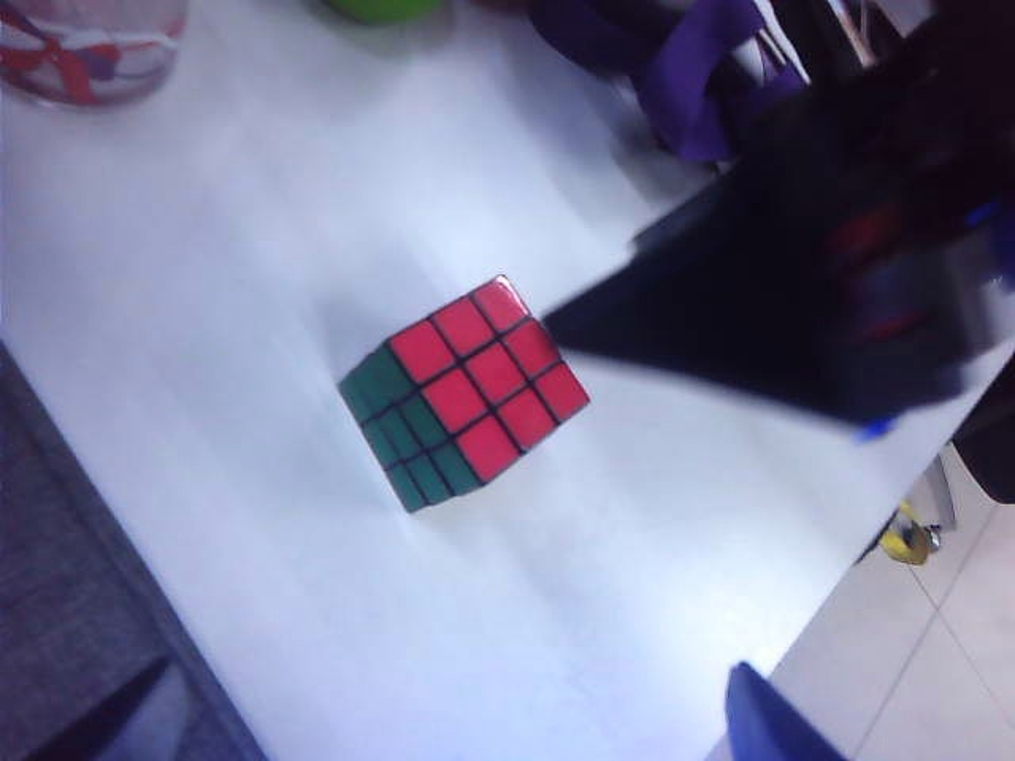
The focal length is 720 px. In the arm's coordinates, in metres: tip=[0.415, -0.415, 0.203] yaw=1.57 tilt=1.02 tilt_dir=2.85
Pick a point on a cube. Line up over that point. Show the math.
Cube: at (470, 387)
Spot straight below the gripper: (261, 700)
Gap right in the picture ~ 0.041 m
Gap up in the picture ~ 0.093 m
Picture right, in the arm's axes = (cos(yaw), sin(yaw)) = (cos(1.57), sin(1.57)) = (0.001, 1.000)
Picture up, in the arm's axes = (-sin(yaw), cos(yaw)) = (-1.000, 0.001)
Move = gap right * picture right + gap up * picture up = 0.041 * (0.001, 1.000) + 0.093 * (-1.000, 0.001) = (-0.093, 0.041) m
Target = tip + move = (0.415, -0.415) + (-0.093, 0.041) = (0.322, -0.374) m
Length of the move = sqrt((-0.093)**2 + 0.041**2) = 0.102 m
Lined up to begin with (within 0.02 m)? 0.102 >= 0.02, so no
